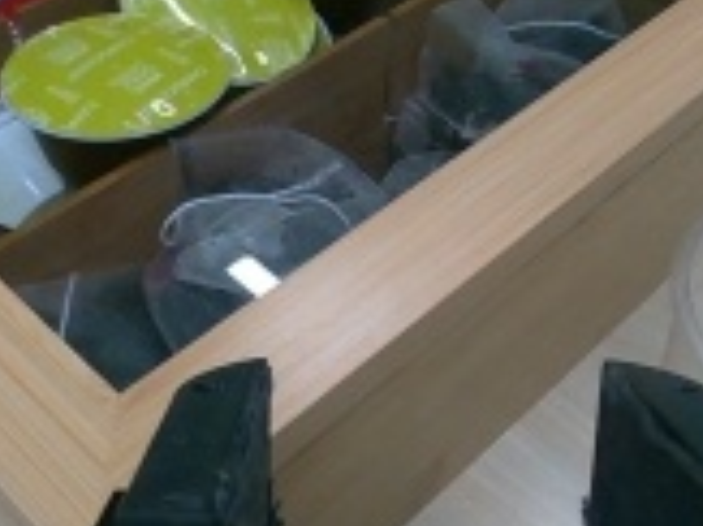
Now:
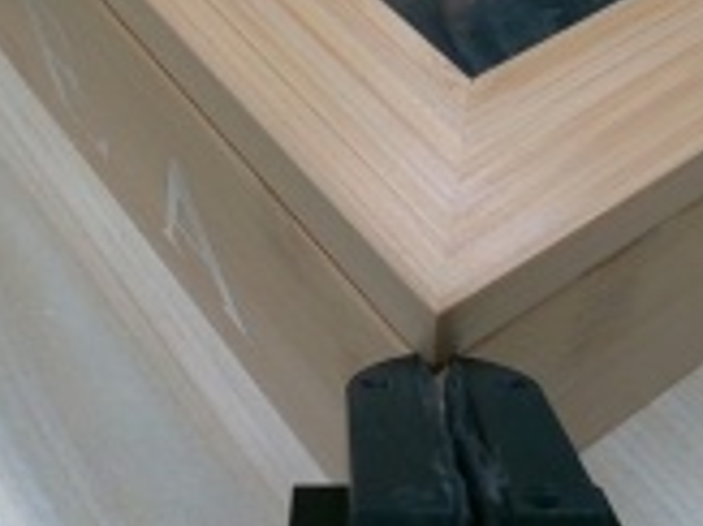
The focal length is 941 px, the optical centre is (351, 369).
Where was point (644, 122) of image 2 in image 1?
hidden
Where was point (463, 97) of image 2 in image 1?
[113, 408]
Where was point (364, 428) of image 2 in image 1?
on the gripper
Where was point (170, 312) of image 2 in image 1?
out of view
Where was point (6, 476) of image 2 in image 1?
out of view
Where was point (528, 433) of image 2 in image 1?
on the gripper
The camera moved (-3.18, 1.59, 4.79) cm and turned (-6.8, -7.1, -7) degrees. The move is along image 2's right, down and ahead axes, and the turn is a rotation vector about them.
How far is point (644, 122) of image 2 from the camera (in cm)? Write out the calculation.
Same point in image 1: hidden, so can't triangulate
Depth by eye ~ 10.6 cm
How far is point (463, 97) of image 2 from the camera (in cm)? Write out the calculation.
Same point in image 1: (113, 408)
Lens distortion: small
Corrected for the turn = (113, 408) rotated by (6.8, 7.1, 7) degrees = (237, 275)
Disparity in x = 237 - 463 = -226 px
Pixels from centre = 237 - 351 = -114 px
Depth = (focal length * move right - pixels from centre * move ahead) / disparity = (941 * (-3.18) - (-114) * 4.79) / (-226) = (-2992.38 - (-546.06)) / (-226) = -2446.32 / (-226) = 10.8 cm
